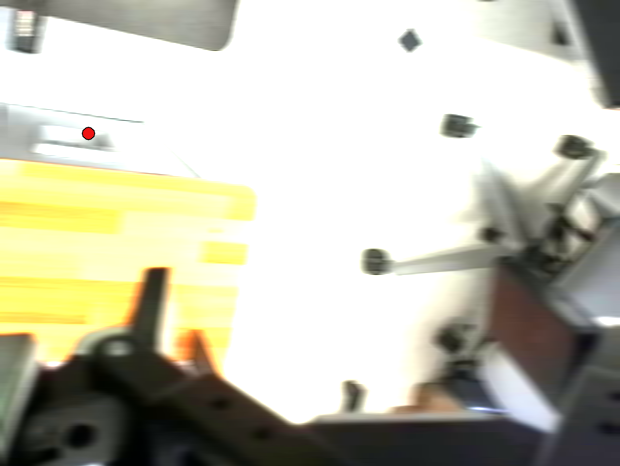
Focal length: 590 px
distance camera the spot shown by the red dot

2.8 feet.

